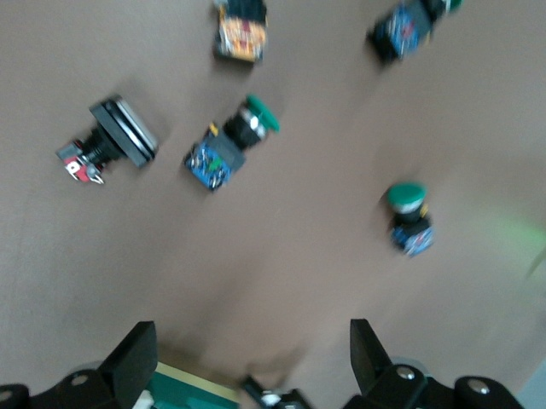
Prompt: Need depth of pixel x=193, y=135 from the camera. Use millimeters. Roughly is fine. Format: JSON
Response: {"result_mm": 272}

Prompt: Find the depth of the point at pixel x=225, y=152. Use millimeters. Roughly is fine. Format: JSON
Response: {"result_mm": 255}

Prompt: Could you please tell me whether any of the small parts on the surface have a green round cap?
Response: Yes, they do.

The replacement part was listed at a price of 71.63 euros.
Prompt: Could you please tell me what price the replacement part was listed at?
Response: The replacement part was listed at 71.63 euros.

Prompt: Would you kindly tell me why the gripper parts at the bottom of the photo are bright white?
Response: They're actually black.

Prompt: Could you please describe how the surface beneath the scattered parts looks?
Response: It looks plain and smooth, in a greyish-brown colour without any bold pattern.

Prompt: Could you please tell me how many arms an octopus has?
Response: An octopus has eight arms.

